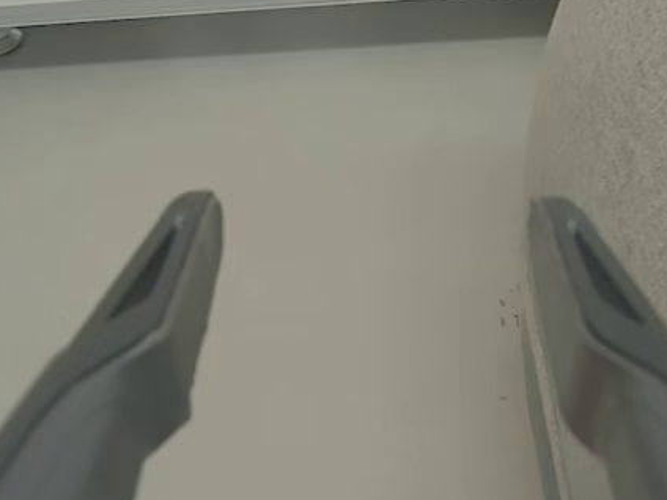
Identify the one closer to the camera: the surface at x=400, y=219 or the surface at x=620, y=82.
The surface at x=620, y=82
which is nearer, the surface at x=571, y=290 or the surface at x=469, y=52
The surface at x=571, y=290
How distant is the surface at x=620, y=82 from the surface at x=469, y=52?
0.419 m
